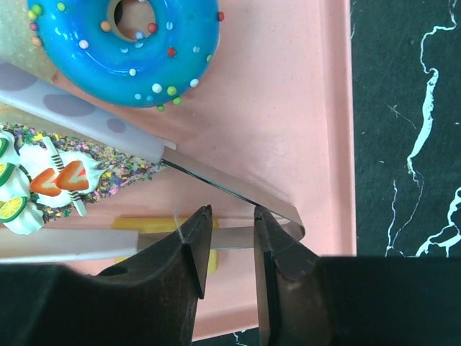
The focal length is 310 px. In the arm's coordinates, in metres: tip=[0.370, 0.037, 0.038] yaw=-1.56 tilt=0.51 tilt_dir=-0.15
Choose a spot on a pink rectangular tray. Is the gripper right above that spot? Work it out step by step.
Pink rectangular tray: at (260, 122)
Spot straight below the gripper: (228, 194)
Error right in the picture ~ 0.016 m
Error up in the picture ~ 0.039 m
Picture right, in the arm's axes = (cos(yaw), sin(yaw)) = (cos(-1.56), sin(-1.56)) = (0.011, -1.000)
Picture up, in the arm's axes = (-sin(yaw), cos(yaw)) = (1.000, 0.011)
Move = error right * picture right + error up * picture up = 0.016 * (0.011, -1.000) + 0.039 * (1.000, 0.011) = (0.039, -0.016) m
Goal = tip + move = (0.370, 0.037) + (0.039, -0.016) = (0.409, 0.021) m
Distance to move = sqrt(0.039**2 + (-0.016)**2) = 0.042 m
Lined up (within 0.02 m)? 0.042 >= 0.02, so no
